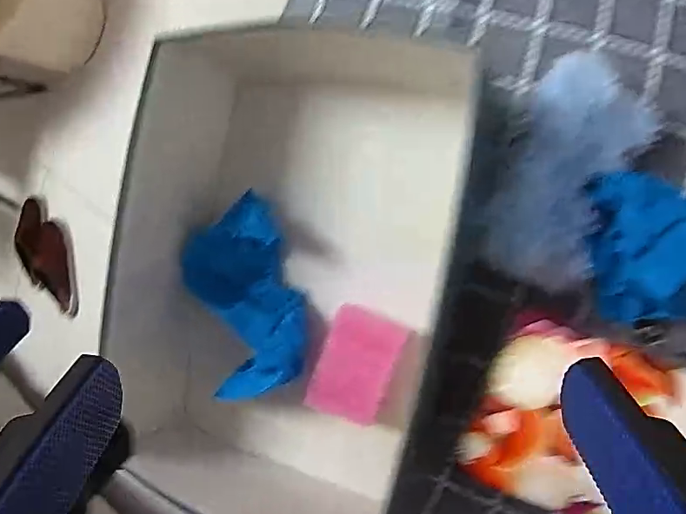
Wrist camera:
- object width the pink foam sponge located at (351,375): 46 mm.
- the blue cloth located at (230,262) distance from viewpoint: 352 mm.
